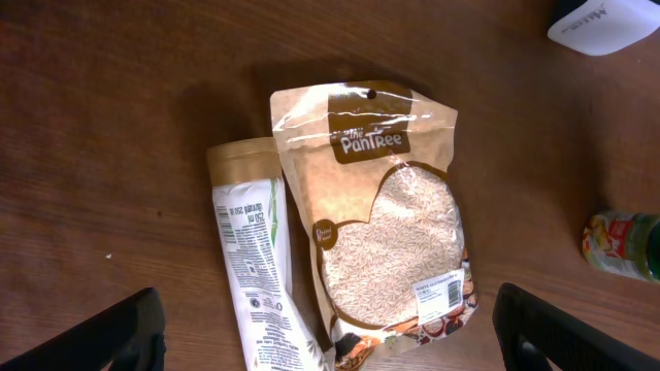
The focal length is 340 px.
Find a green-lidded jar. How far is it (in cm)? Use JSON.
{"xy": [622, 235], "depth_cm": 32.4}
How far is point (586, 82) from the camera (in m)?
0.371
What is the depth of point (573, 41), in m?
0.350
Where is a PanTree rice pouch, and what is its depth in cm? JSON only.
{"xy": [363, 133], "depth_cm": 27.3}
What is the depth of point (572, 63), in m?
0.365
